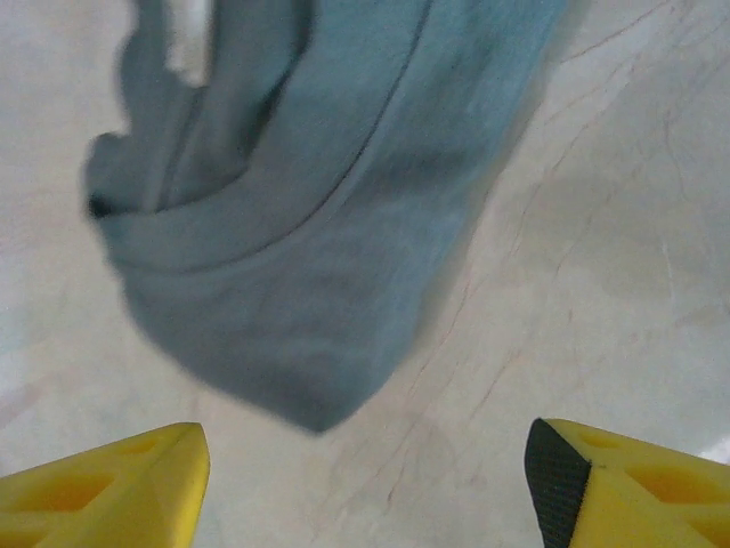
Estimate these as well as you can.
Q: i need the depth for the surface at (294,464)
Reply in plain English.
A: Around 24.8 cm.
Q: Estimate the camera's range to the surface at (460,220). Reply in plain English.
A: Approximately 15.6 cm.
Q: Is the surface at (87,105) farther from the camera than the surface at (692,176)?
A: yes
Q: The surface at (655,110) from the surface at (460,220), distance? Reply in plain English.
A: Roughly 6.3 cm in a straight line.
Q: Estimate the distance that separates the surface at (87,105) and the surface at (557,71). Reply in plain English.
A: 24.9 cm or so.
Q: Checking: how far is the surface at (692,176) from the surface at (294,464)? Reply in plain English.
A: Close to 22.3 cm.
